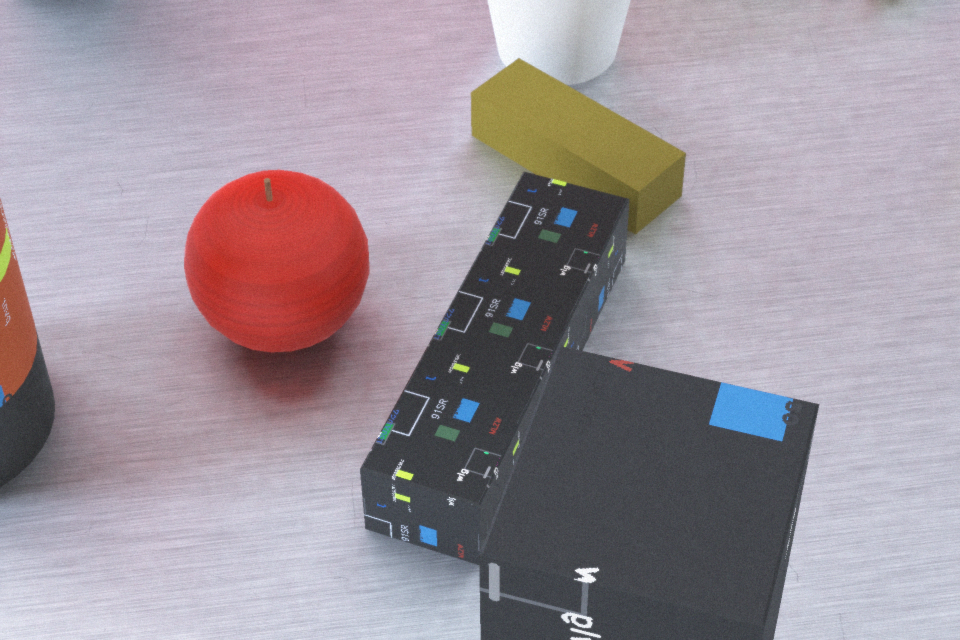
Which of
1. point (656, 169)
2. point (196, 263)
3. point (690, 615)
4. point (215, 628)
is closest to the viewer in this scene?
point (690, 615)

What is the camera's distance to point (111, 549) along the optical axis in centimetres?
70.3

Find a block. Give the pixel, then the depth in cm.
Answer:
(576,140), 81.7 cm

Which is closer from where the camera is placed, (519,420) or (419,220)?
(519,420)

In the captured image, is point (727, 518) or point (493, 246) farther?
point (493, 246)

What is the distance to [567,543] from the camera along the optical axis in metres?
0.443

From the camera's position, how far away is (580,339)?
757 mm

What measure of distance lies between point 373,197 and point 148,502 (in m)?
0.187

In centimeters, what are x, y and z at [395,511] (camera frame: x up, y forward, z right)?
(-7.1, 69.1, -3.1)

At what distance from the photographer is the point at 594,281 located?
0.753 metres

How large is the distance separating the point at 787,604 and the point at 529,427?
25.0 centimetres

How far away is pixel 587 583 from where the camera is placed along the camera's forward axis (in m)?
0.437

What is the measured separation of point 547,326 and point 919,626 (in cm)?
17.9

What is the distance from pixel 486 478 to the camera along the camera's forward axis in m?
0.676

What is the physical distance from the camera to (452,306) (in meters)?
0.733

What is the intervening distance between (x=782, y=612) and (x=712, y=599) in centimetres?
25.9

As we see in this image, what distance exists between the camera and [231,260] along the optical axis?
723 mm

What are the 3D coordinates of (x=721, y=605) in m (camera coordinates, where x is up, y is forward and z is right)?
(-0.066, 0.431, 0.056)
